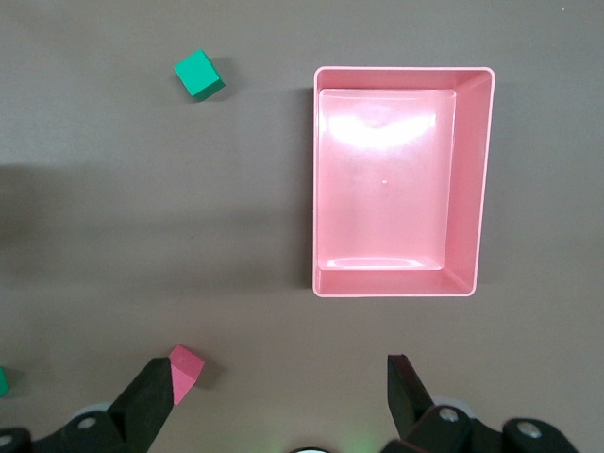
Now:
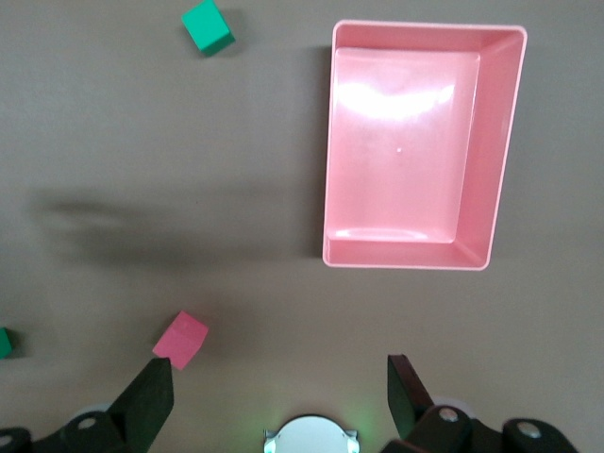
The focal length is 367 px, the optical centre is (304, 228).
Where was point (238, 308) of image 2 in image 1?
[233, 340]
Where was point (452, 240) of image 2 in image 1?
[441, 267]
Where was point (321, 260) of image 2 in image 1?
[311, 290]
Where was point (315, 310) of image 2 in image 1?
[309, 340]
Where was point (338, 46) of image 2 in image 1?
[321, 88]
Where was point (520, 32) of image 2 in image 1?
[488, 72]
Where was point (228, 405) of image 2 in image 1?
[225, 440]
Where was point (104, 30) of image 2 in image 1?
[103, 80]
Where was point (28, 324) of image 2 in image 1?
[25, 362]
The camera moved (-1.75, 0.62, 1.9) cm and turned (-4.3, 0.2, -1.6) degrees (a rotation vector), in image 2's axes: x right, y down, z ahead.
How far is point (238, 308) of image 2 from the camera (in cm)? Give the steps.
Match in image 1: (233, 340)
Lens distortion: small
Without the rotation = (233, 340) rotated by (4.3, -0.2, 1.6) degrees = (230, 309)
Disparity in x = 230 - 238 = -8 px, too small to triangulate
Estimated depth: about 65.4 cm
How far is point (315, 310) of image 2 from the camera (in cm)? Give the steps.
Match in image 1: (309, 340)
Lens distortion: small
Without the rotation = (309, 340) rotated by (4.3, -0.2, 1.6) degrees = (305, 311)
Disparity in x = 305 - 315 = -10 px
Pixels from centre = 305 - 304 = 1 px
Depth = (focal length * move right - pixels from centre * move ahead) / disparity = (367 * (-1.75) - 1 * 1.9) / (-10) = (-642.25 - 1.9) / (-10) = -644.15 / (-10) = 64.4 cm
